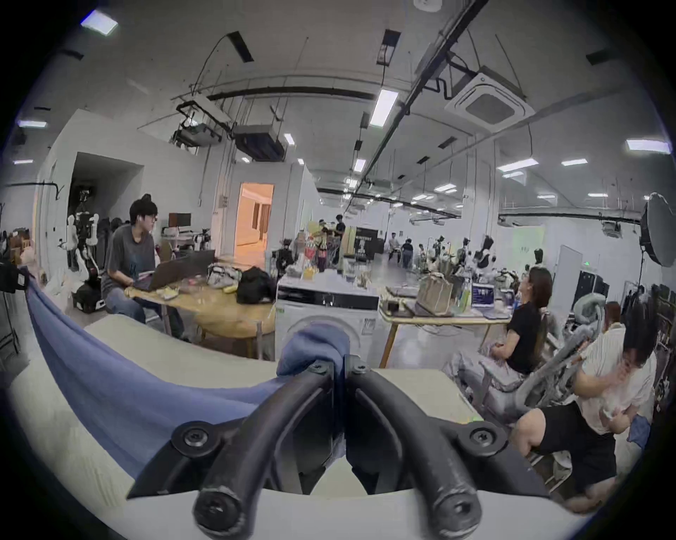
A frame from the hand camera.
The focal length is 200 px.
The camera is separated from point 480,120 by one hundred ninety-four centimetres.
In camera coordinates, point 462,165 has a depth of five hundred thirty-six centimetres.
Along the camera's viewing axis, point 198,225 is four hundred seventy-seven centimetres out.
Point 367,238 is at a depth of six hundred sixty-three centimetres.
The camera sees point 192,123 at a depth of three hundred twenty-one centimetres.
